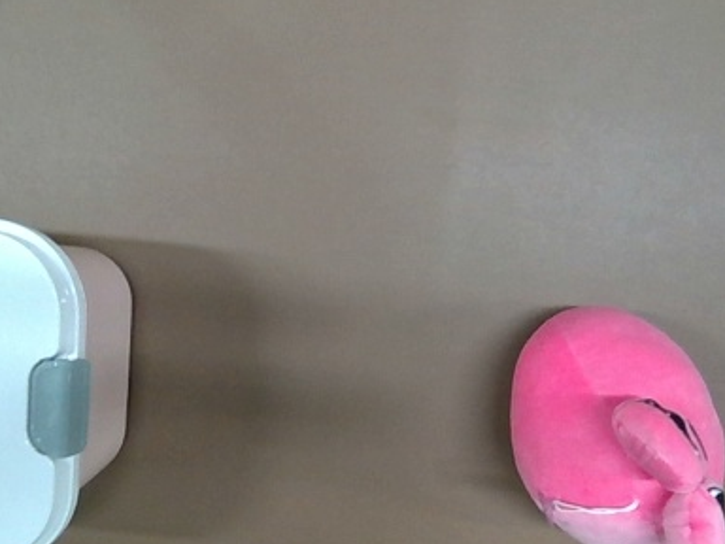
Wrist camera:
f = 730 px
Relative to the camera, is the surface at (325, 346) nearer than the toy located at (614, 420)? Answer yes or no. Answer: no
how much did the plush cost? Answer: can't tell from a photo
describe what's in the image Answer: A lidded container with a grey latch is partly in view at the left edge and a pink plush toy is at the lower right, both on a plain brownish-grey surface.
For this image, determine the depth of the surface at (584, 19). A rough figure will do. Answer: 580 millimetres
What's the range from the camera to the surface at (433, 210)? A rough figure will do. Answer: 606 millimetres
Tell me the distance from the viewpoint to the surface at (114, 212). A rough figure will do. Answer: 644 millimetres
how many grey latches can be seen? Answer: just one
